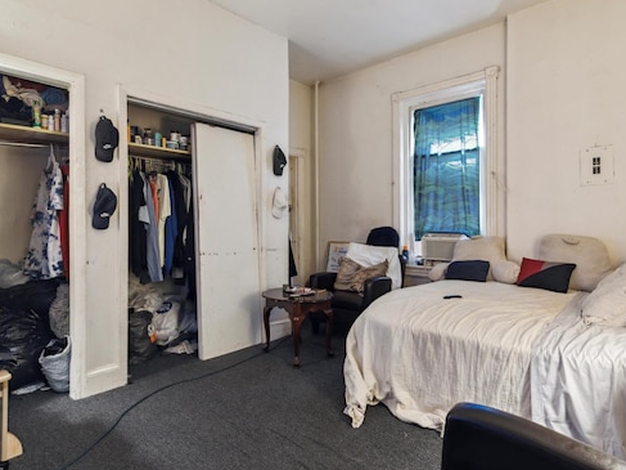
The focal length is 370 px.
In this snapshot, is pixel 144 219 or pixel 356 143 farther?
pixel 356 143

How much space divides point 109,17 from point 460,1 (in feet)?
9.11

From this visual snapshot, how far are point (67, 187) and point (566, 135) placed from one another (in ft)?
12.9

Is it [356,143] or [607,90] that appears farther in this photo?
[356,143]

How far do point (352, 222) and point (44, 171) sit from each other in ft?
10.3

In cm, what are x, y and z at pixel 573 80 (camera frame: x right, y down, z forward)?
(219, -129, 302)

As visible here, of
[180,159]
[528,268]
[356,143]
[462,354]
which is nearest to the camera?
[462,354]

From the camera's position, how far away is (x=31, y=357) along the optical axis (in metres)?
2.66

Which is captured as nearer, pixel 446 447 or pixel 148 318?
pixel 446 447

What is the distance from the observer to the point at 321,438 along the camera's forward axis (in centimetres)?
203

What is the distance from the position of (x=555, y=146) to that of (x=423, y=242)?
155 cm

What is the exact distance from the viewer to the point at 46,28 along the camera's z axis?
7.79ft

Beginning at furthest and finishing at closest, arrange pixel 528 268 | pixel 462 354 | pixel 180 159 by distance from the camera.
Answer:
1. pixel 180 159
2. pixel 528 268
3. pixel 462 354

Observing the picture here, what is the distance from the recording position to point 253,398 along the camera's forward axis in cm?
251

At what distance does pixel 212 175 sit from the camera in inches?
130

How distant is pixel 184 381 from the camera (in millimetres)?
2791

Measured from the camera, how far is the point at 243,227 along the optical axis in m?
3.53

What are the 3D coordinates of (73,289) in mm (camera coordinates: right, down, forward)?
(-1573, 353, 2538)

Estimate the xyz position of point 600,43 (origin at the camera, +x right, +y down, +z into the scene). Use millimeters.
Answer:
(2315, -1539, 2874)

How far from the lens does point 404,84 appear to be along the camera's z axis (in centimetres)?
415

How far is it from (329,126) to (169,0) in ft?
7.93

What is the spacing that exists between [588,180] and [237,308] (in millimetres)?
3198

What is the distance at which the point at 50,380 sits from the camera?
2.63 metres
